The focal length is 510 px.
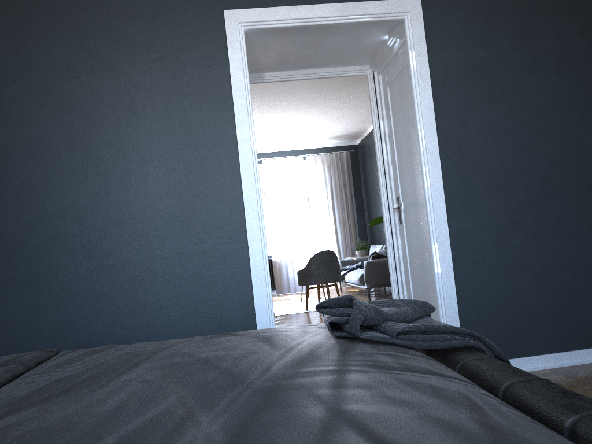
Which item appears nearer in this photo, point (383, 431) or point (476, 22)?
point (383, 431)

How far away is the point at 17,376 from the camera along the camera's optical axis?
154 cm

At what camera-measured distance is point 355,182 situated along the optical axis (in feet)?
35.5

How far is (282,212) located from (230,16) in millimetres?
7587

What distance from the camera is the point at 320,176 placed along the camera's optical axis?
10555 millimetres

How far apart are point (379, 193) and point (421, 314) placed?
26.6 ft

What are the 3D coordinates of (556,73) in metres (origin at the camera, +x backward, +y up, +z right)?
(-3.16, 0.96, 1.60)

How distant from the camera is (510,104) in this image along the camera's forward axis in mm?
3118

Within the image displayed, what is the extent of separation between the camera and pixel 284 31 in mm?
3215

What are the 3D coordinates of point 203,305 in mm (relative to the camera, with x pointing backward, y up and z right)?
(-2890, -425, -520)

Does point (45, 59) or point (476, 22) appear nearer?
point (45, 59)

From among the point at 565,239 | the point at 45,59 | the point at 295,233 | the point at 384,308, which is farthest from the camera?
the point at 295,233

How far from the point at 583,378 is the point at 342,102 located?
5719mm

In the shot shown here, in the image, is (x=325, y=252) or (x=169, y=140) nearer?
(x=169, y=140)

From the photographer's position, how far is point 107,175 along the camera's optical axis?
9.43 ft

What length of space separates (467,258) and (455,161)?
59 cm

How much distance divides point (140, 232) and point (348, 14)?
175cm

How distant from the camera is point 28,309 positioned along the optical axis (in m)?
2.80

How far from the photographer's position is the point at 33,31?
113 inches

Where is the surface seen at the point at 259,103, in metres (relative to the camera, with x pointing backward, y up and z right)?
(-7.32, 1.81, -0.52)

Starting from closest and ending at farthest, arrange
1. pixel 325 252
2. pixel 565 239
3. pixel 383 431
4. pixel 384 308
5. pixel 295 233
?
pixel 383 431, pixel 384 308, pixel 565 239, pixel 325 252, pixel 295 233

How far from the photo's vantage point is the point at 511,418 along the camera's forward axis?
734 mm

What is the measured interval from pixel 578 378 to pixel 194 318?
6.98 ft
